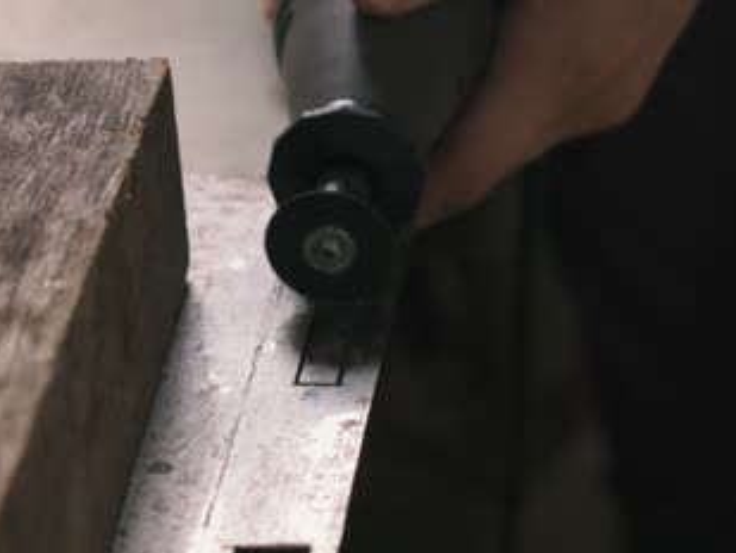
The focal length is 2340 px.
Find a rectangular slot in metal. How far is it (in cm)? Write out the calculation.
Position in the image: (325, 349)
Edge pixels: (315, 384), (337, 313)
Span in the image = √((337 − 315)² + (384 − 313)²) = 74 px
True span ≈ 1.8 cm
Depth = focal length × true span / span in the image = 2340 × 1.8 / 74 = 56.9 cm
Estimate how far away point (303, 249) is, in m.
0.522
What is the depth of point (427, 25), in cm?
55.3
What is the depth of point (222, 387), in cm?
54.0
